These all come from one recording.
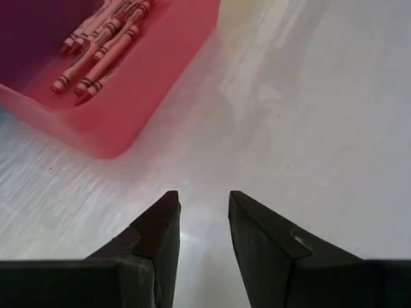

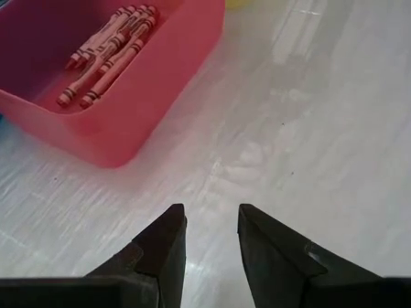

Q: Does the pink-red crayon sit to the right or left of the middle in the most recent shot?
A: left
